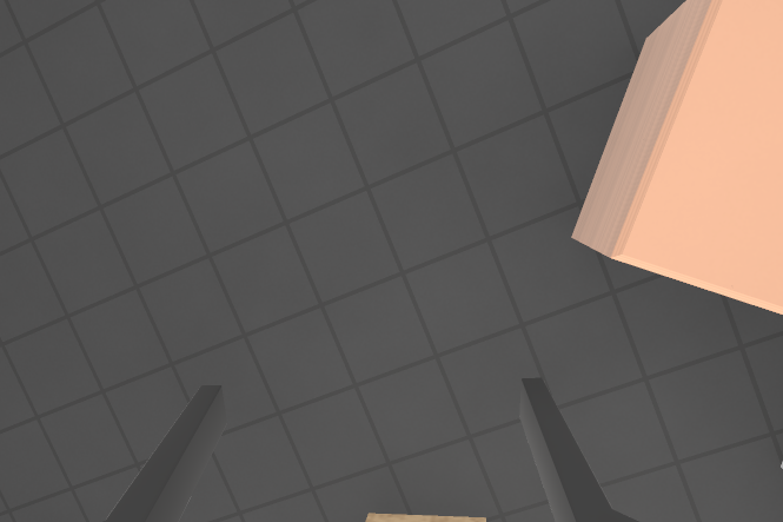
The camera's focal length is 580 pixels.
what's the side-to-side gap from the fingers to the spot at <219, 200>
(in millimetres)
44 mm left
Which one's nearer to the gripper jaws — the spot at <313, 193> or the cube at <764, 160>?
the spot at <313, 193>
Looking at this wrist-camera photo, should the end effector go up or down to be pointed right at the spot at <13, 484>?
down
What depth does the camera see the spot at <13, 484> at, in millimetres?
192 mm
